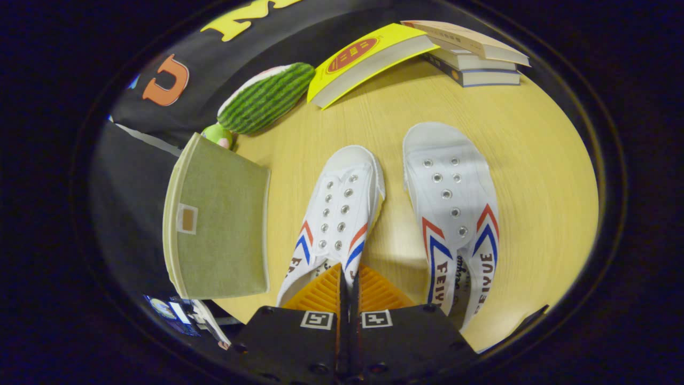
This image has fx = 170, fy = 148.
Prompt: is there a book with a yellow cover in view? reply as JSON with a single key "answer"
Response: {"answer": "yes"}

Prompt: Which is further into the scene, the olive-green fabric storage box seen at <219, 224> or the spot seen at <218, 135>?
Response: the spot seen at <218, 135>

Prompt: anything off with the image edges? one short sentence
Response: The corners are black because the round fisheye view doesn't fill the frame.

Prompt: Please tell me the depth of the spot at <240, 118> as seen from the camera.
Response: 317 millimeters

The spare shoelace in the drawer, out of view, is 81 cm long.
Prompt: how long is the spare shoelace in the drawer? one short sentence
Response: The spare shoelace is 81 cm long.

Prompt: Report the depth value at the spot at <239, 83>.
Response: 410 millimeters

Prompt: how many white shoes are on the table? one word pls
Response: Two

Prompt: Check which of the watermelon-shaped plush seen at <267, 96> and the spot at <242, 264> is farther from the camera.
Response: the watermelon-shaped plush seen at <267, 96>

